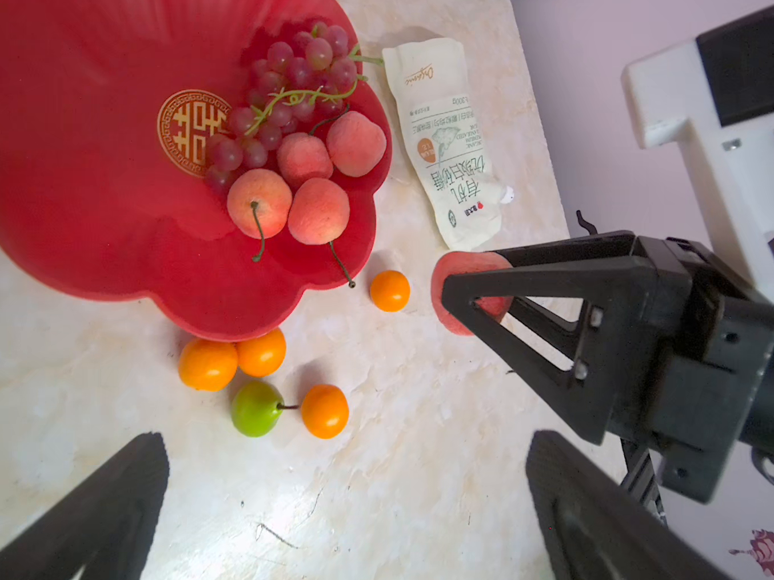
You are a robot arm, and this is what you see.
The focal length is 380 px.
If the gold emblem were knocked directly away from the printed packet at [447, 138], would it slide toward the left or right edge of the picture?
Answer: left
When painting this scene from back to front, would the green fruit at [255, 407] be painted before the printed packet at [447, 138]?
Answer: no
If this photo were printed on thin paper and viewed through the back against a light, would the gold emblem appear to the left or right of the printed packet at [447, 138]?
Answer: right
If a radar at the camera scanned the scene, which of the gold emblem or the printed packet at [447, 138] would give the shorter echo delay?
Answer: the gold emblem
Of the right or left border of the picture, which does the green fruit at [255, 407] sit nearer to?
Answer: left
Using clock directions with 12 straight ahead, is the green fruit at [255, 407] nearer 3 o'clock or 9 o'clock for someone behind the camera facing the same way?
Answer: 9 o'clock
